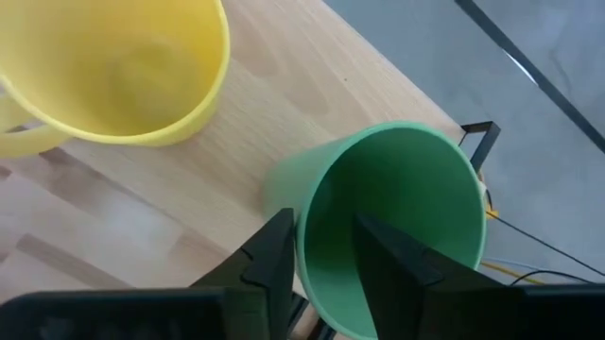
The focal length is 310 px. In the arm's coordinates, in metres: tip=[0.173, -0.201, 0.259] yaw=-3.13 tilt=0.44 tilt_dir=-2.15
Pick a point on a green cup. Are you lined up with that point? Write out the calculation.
Green cup: at (391, 173)
Where the gripper would land: (273, 193)
Offset right in the image ≈ 0.047 m
Offset up in the image ≈ 0.016 m
Image right, in the arm's axes = (cos(yaw), sin(yaw)) = (cos(-3.13), sin(-3.13)) = (-1.000, -0.012)
Image up, in the arm's axes = (-sin(yaw), cos(yaw)) = (0.012, -1.000)
Move = offset right × image right + offset up × image up = 0.047 × (-1.000, -0.012) + 0.016 × (0.012, -1.000) = (-0.047, -0.017) m
Goal = tip + move = (0.173, -0.201) + (-0.047, -0.017) = (0.126, -0.218) m
Length of the move = √((-0.047)² + (-0.017)²) = 0.050 m
Lined up (within 0.02 m)? 0.050 ≥ 0.02, so no
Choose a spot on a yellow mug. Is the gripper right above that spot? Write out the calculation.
Yellow mug: at (114, 62)
Where the gripper would land: (273, 193)
Offset right in the image ≈ -0.104 m
Offset up in the image ≈ 0.085 m
Image right, in the arm's axes = (cos(yaw), sin(yaw)) = (cos(-3.13), sin(-3.13)) = (-1.000, -0.012)
Image up, in the arm's axes = (-sin(yaw), cos(yaw)) = (0.012, -1.000)
Move = offset right × image right + offset up × image up = -0.104 × (-1.000, -0.012) + 0.085 × (0.012, -1.000) = (0.105, -0.084) m
Goal = tip + move = (0.173, -0.201) + (0.105, -0.084) = (0.278, -0.285) m
Length of the move = √(0.105² + (-0.084)²) = 0.134 m
Lined up (within 0.02 m)? 0.134 ≥ 0.02, so no
